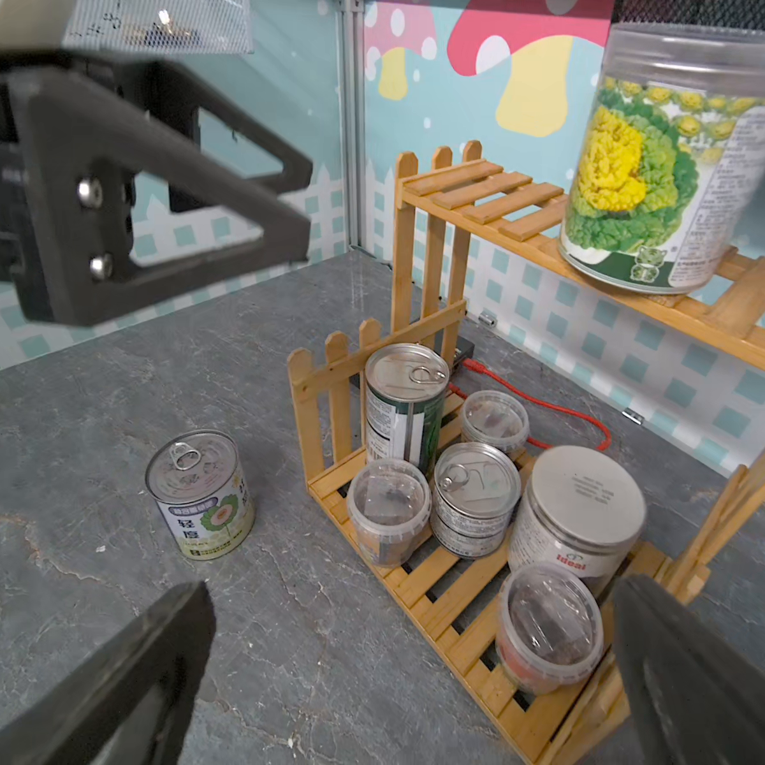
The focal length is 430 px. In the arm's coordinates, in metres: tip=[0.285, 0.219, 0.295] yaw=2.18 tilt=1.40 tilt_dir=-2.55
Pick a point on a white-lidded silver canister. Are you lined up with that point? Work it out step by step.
White-lidded silver canister: pixel (579, 514)
Where the gripper would land if lowered straight down: below the image
Offset right in the image ~ 0.133 m
Offset up in the image ~ 0.146 m
Image right, in the arm's axes = (cos(yaw), sin(yaw)) = (cos(2.18), sin(2.18)) = (-0.572, 0.820)
Image up, in the arm's axes = (-sin(yaw), cos(yaw)) = (-0.820, -0.572)
Move = offset right * image right + offset up * image up = 0.133 * (-0.572, 0.820) + 0.146 * (-0.820, -0.572) = (-0.196, 0.026) m
Target = tip + move = (0.285, 0.219) + (-0.196, 0.026) = (0.089, 0.245) m
Length of the move = sqrt((-0.196)**2 + 0.026**2) = 0.198 m
Lined up (within 0.02 m)? 0.198 >= 0.02, so no
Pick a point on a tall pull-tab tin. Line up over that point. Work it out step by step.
Tall pull-tab tin: pixel (405, 403)
Where the gripper would land if lowered straight down: below the image
Offset right in the image ~ 0.003 m
Offset up in the image ~ 0.228 m
Image right, in the arm's axes = (cos(yaw), sin(yaw)) = (cos(2.18), sin(2.18)) = (-0.572, 0.820)
Image up, in the arm's axes = (-sin(yaw), cos(yaw)) = (-0.820, -0.572)
Move = offset right * image right + offset up * image up = 0.003 * (-0.572, 0.820) + 0.228 * (-0.820, -0.572) = (-0.189, -0.128) m
Target = tip + move = (0.285, 0.219) + (-0.189, -0.128) = (0.096, 0.091) m
Length of the move = sqrt((-0.189)**2 + (-0.128)**2) = 0.228 m
Lined up to begin with (within 0.02 m)? 0.228 >= 0.02, so no
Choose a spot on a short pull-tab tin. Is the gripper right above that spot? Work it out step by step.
Short pull-tab tin: pixel (475, 493)
Where the gripper would land if lowered straight down: below the image
Offset right in the image ~ 0.068 m
Offset up in the image ~ 0.192 m
Image right, in the arm's axes = (cos(yaw), sin(yaw)) = (cos(2.18), sin(2.18)) = (-0.572, 0.820)
Image up, in the arm's axes = (-sin(yaw), cos(yaw)) = (-0.820, -0.572)
Move = offset right * image right + offset up * image up = 0.068 * (-0.572, 0.820) + 0.192 * (-0.820, -0.572) = (-0.196, -0.054) m
Target = tip + move = (0.285, 0.219) + (-0.196, -0.054) = (0.089, 0.165) m
Length of the move = sqrt((-0.196)**2 + (-0.054)**2) = 0.203 m
Lined up (within 0.02 m)? 0.203 >= 0.02, so no
